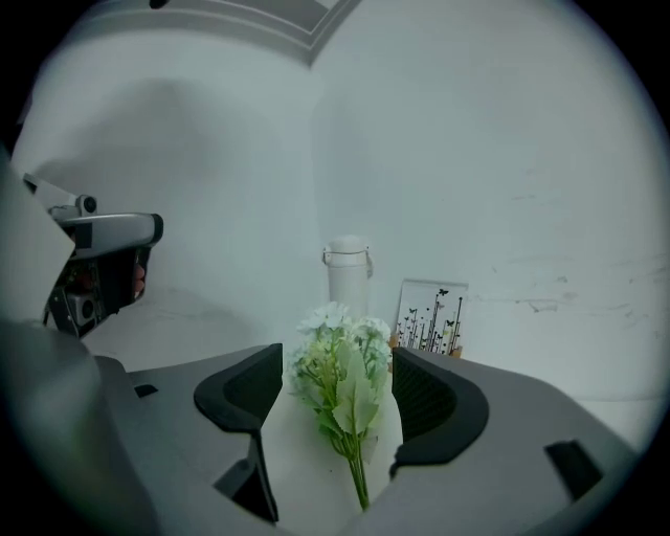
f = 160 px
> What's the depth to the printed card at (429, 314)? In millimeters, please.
186
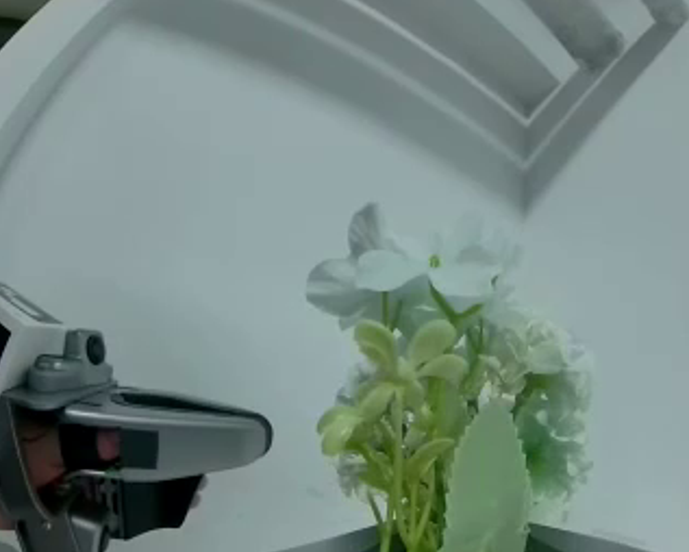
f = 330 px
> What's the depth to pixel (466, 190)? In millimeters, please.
687
